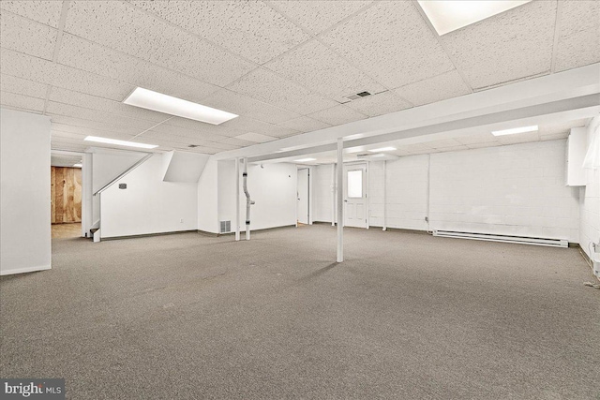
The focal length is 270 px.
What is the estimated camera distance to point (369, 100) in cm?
340

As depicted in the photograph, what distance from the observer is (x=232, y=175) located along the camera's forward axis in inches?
318

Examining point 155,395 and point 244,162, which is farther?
point 244,162

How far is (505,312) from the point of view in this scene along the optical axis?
2.64 m

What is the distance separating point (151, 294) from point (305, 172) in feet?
28.0

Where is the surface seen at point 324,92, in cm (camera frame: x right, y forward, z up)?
(29, 312, 127)

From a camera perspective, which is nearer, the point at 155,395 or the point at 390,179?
the point at 155,395

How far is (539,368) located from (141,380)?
8.52 feet

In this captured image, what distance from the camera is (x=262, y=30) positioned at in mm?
1954

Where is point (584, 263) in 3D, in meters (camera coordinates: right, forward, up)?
(4.82, 4.49, -1.08)

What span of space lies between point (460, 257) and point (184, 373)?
5.02 metres

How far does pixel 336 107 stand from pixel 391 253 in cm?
323

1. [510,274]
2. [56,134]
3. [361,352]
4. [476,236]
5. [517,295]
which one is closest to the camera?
[361,352]

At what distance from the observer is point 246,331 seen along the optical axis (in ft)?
7.42

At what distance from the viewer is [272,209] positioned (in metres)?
9.10

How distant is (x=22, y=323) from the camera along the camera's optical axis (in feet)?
7.73

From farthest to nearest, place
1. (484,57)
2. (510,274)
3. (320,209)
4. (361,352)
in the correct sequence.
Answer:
(320,209) → (510,274) → (484,57) → (361,352)

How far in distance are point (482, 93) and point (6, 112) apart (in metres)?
6.34

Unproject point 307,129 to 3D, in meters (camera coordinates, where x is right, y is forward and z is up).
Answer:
(0.13, 4.88, 1.30)

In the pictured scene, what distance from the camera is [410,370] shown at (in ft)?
5.80

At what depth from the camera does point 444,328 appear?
7.63ft

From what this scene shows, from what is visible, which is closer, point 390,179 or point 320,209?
point 390,179

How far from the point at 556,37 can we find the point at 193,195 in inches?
333
